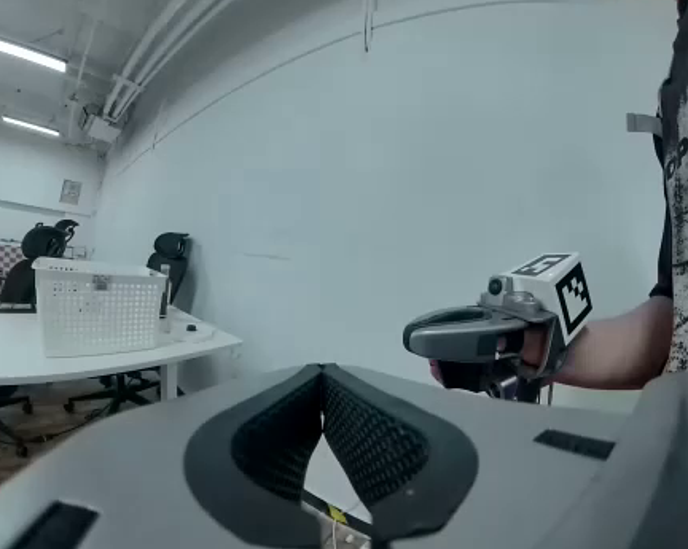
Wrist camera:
What distance separates point <150, 306> from the camera? Answer in centimetres.
Answer:
54.1cm
how far behind point <515, 69>, depth-wise, is point <298, 77>? Answer in centimetres.
Answer:
41.8cm
Is it point <306, 346> or point <378, 344> that's farther from the camera?
Answer:
point <306, 346>
what depth is point <476, 295> at
Answer in centimetres.
Answer:
67.3cm
what is distance between point <378, 344> and point <306, 346>
Answer in centimetres.
Answer:
29.9cm
the camera and point <215, 363> less than 200cm apart?
Answer:
yes
